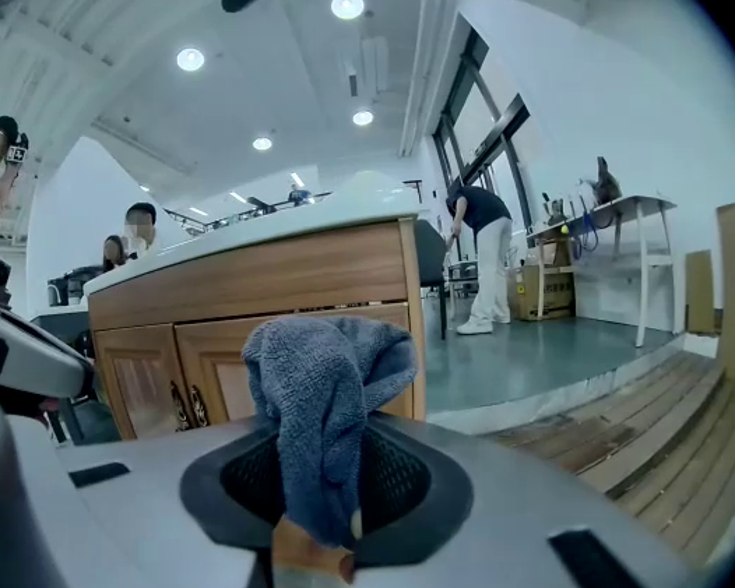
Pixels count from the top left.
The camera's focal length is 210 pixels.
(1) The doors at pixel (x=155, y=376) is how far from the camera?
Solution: Roughly 20.0 cm from the viewpoint.
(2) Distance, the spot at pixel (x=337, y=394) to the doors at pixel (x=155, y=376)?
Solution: Looks like 32.8 cm.
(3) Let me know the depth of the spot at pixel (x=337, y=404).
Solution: 7.5 cm or so.
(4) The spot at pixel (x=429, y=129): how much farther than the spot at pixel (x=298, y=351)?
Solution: I'd say 480.3 cm.
